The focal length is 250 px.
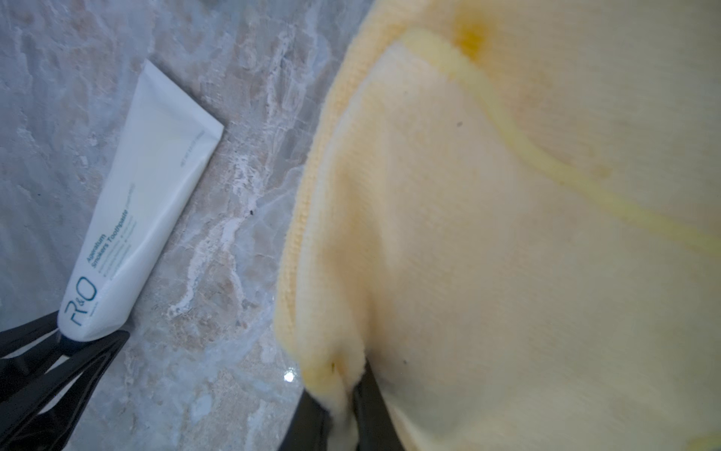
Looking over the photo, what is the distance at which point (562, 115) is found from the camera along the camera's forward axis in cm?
7.2

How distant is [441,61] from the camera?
2.50 inches

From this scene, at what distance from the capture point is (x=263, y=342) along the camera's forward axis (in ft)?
0.507

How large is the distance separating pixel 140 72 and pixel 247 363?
16.6 centimetres

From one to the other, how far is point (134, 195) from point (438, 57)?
177mm

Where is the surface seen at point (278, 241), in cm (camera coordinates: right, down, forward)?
(-3.7, 0.8, 13.3)

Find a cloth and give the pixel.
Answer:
(507, 234)

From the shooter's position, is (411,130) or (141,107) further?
(141,107)

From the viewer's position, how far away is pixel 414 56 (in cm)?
6.3

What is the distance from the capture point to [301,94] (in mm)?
111

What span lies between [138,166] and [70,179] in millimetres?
64

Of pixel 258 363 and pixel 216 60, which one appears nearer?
pixel 216 60

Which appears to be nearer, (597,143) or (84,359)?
(597,143)

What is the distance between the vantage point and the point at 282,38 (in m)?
0.108

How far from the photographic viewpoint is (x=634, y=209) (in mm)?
77

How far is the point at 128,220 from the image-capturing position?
0.156 metres

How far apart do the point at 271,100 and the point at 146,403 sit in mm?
248

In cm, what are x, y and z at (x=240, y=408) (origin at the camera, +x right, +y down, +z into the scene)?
(-7.5, 11.9, 17.6)
